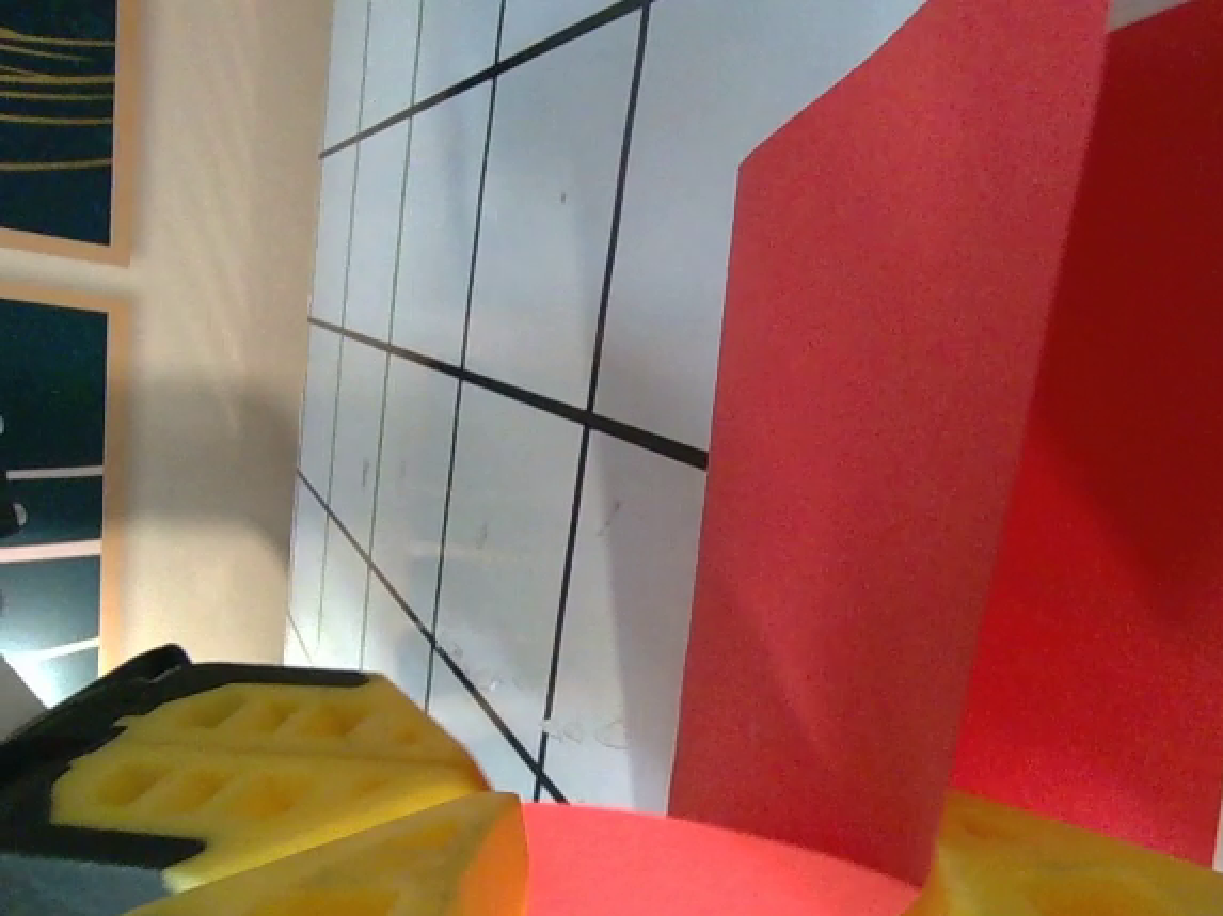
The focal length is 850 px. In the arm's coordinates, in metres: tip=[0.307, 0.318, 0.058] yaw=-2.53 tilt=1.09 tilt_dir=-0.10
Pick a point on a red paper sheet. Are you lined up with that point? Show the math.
Red paper sheet: pixel (1098, 724)
Spot straight below the gripper: (964, 788)
Error right in the picture ≈ 0.020 m
Error up in the picture ≈ 0.010 m
Picture right, in the arm's axes = (cos(yaw), sin(yaw)) = (cos(-2.53), sin(-2.53)) = (-0.819, -0.574)
Picture up, in the arm's axes = (-sin(yaw), cos(yaw)) = (0.574, -0.819)
Move = error right × picture right + error up × picture up = 0.020 × (-0.819, -0.574) + 0.010 × (0.574, -0.819) = (-0.011, -0.020) m
Goal = tip + move = (0.307, 0.318) + (-0.011, -0.020) = (0.296, 0.298) m
Length of the move = √((-0.011)² + (-0.020)²) = 0.023 m
Lined up (within 0.02 m)? 0.023 ≥ 0.02, so no
